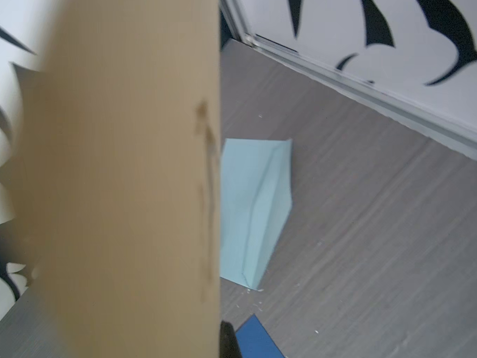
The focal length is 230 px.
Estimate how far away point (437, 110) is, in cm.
31.5
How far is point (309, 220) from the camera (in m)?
0.33
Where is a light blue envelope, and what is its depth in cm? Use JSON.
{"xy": [255, 160], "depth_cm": 39.9}
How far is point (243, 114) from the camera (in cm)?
44.7
